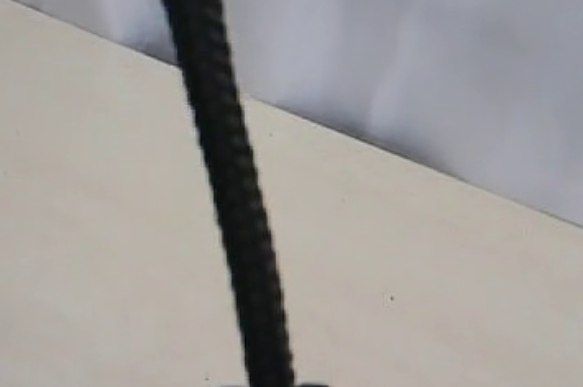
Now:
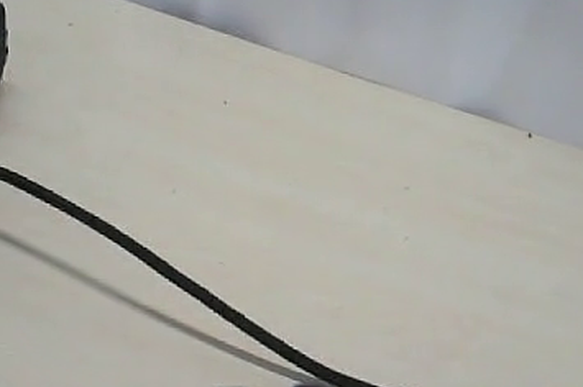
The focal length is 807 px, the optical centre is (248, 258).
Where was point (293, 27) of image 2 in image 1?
[489, 157]
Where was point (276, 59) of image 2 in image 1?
[464, 198]
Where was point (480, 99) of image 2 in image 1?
out of view
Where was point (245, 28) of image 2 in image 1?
[427, 150]
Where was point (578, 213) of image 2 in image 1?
out of view
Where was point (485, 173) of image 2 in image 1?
out of view
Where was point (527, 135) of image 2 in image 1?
out of view
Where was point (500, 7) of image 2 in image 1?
out of view
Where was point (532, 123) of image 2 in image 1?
out of view
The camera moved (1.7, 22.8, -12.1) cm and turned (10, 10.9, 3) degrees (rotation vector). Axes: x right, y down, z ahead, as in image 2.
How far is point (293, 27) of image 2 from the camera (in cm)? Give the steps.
Same point in image 1: (489, 157)
Lens distortion: small
With the camera's turn undone = (489, 157) rotated by (-10, -10.9, -3) degrees = (326, 292)
Shift in y = 292 - 27 = 265 px
Pixels from centre = 292 - 258 = 34 px
Depth = (focal length · move down - pixels from centre · move ahead) / shift = (807 · 22.8 - 34 · (-12.1)) / 265 = (18399.6 - (-411.4)) / 265 = 18811 / 265 = 71.0 cm
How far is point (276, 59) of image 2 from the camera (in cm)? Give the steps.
Same point in image 1: (464, 198)
Lens distortion: small
With the camera's turn undone = (464, 198) rotated by (-10, -10.9, -3) degrees = (306, 332)
Shift in y = 332 - 59 = 273 px
Pixels from centre = 332 - 258 = 74 px
Depth = (focal length · move down - pixels from centre · move ahead) / shift = (807 · 22.8 - 74 · (-12.1)) / 273 = (18399.6 - (-895.4)) / 273 = 19295 / 273 = 70.7 cm
